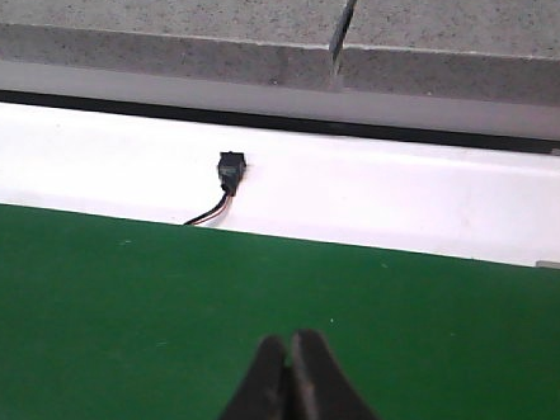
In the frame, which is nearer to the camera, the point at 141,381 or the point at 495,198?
the point at 141,381

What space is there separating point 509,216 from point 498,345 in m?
0.169

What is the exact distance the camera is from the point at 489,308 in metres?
0.335

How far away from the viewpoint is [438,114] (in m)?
0.510

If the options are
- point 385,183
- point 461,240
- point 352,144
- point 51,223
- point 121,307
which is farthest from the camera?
point 352,144

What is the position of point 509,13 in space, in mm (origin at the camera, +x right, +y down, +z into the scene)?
(174, -149, 477)

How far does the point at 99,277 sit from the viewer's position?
0.374 meters

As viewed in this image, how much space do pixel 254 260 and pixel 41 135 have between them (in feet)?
1.025

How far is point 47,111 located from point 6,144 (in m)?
0.051

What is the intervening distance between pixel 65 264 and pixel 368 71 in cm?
26.0

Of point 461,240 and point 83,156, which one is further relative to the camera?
point 83,156

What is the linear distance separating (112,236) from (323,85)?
21.0cm

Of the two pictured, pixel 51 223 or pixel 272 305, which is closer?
pixel 272 305

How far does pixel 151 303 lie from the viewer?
0.358 metres

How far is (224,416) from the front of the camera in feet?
0.275

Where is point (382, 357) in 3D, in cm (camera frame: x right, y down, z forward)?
(5.3, 7.6, 32.3)

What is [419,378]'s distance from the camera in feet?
1.027

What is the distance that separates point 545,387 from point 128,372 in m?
0.210

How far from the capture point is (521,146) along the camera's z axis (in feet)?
1.682

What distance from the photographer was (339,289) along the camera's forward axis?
35.1cm

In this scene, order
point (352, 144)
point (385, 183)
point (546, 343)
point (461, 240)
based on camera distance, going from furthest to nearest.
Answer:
point (352, 144), point (385, 183), point (461, 240), point (546, 343)

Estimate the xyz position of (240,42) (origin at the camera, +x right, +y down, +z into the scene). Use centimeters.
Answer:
(-3.0, -13.0, 48.6)

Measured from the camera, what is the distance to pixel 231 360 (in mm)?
329
